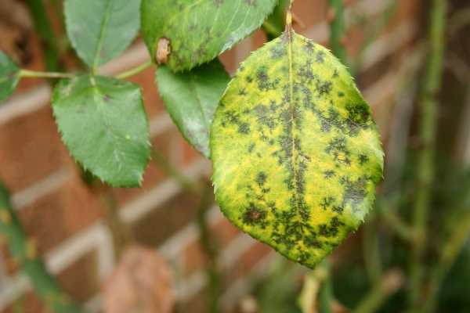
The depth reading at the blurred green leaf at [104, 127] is 24.9 cm.
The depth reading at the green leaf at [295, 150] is 22.5 cm.
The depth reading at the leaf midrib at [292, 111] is 22.5 cm.
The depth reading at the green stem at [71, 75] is 26.4 cm.
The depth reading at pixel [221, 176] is 22.4 cm.
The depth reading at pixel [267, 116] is 22.6 cm.
